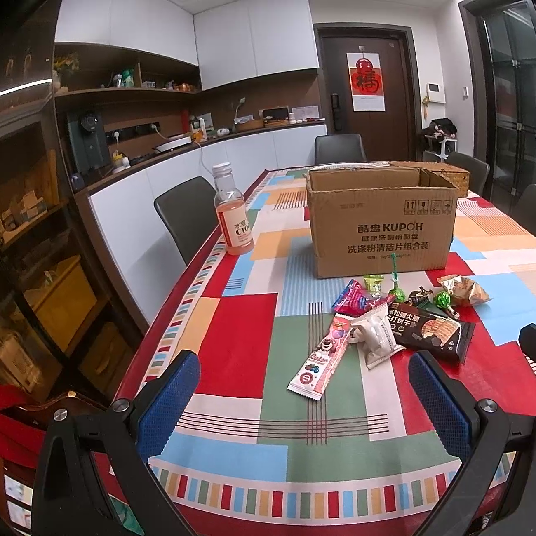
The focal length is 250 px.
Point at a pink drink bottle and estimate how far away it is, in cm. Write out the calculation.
Location: (233, 210)
Edge pixels: (216, 212), (245, 205)
Size in pixels = sqrt((245 - 216)^2 + (212 - 205)^2) = 30 px
Actual size ≈ 6.0 cm
Depth = focal length * actual size / size in pixels = 250 * 6.0 / 30 = 50.0 cm
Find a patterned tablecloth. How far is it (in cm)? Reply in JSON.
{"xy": [245, 330], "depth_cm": 34.7}
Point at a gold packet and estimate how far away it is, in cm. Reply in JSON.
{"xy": [466, 291], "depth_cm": 30.8}
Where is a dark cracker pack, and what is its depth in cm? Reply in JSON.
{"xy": [431, 332], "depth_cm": 27.1}
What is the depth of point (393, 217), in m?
0.347
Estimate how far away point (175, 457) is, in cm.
19.4
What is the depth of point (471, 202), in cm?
66.2
